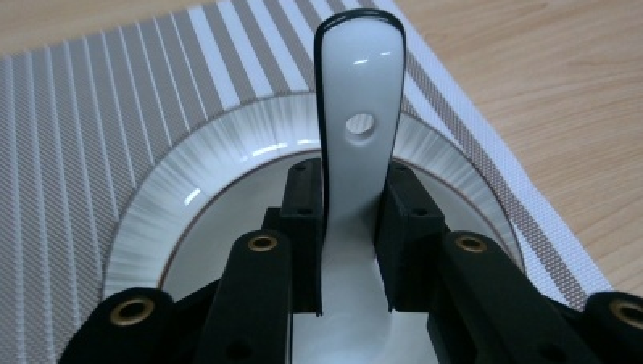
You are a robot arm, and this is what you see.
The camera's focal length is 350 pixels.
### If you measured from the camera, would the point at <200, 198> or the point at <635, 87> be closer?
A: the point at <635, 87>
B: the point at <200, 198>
B

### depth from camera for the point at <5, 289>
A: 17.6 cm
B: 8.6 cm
A

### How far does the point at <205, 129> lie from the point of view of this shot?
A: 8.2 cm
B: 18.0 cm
B

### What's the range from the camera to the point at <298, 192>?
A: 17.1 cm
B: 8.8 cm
B

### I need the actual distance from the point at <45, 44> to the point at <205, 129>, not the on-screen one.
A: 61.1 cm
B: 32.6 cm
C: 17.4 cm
C

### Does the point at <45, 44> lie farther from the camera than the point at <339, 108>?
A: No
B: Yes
B

